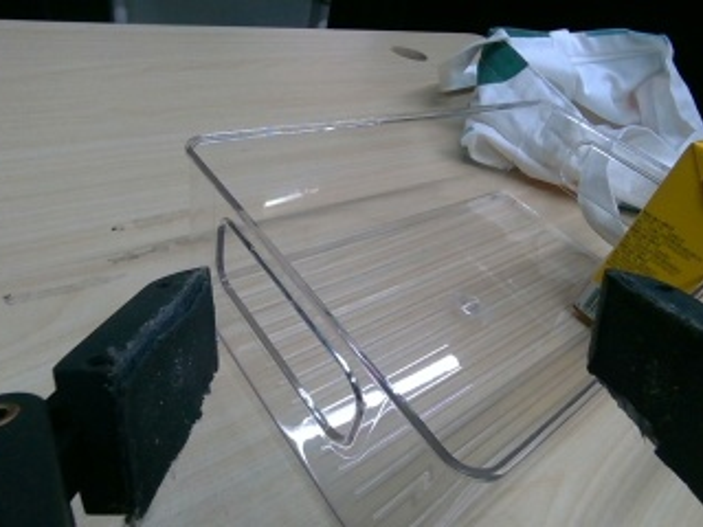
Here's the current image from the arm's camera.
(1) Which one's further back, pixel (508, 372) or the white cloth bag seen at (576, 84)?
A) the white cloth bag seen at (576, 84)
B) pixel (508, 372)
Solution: A
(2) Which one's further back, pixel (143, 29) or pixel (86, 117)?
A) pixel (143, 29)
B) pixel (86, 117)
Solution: A
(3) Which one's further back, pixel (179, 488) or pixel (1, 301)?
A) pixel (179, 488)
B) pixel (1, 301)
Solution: B
